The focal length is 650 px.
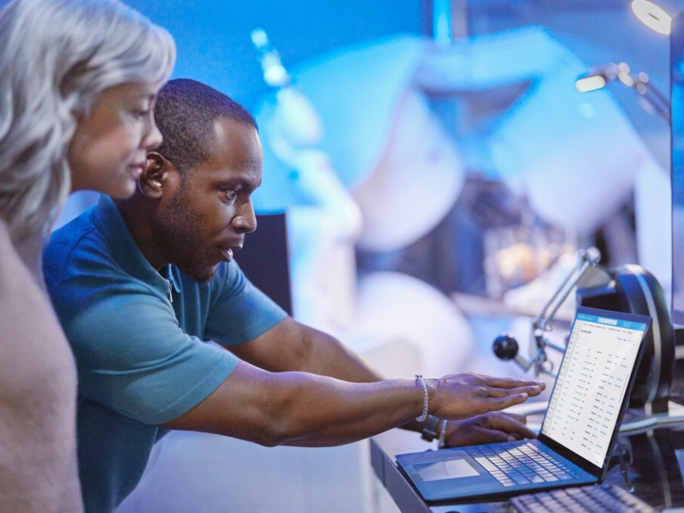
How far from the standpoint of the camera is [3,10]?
2.43 feet

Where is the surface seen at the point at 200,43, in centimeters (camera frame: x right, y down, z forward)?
(-64, -97, 296)

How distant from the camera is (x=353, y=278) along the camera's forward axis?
4406 millimetres

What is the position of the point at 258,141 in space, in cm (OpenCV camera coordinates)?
(-13, -19, 105)

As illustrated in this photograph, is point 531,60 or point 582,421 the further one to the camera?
point 531,60

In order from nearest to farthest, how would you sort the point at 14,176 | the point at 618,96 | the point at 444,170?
the point at 14,176 → the point at 618,96 → the point at 444,170

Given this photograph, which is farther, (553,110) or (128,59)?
(553,110)

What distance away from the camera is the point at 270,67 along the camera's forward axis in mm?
3521

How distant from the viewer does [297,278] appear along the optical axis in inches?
147

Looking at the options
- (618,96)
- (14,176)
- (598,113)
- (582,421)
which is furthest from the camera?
(598,113)

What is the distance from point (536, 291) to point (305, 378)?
3.84 m

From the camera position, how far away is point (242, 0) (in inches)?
133

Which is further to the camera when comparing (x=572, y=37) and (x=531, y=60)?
(x=531, y=60)

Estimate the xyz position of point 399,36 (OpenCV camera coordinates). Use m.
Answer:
(0.39, -1.49, 4.40)

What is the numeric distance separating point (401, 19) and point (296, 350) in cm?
384

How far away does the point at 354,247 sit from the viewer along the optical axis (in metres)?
4.76

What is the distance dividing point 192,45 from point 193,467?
1.90 m

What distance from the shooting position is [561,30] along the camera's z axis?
11.3 feet

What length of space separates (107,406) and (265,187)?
3.01 meters

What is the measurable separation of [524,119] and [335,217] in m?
1.61

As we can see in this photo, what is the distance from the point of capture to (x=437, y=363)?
443cm

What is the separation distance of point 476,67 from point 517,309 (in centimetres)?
178

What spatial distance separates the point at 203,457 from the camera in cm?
180
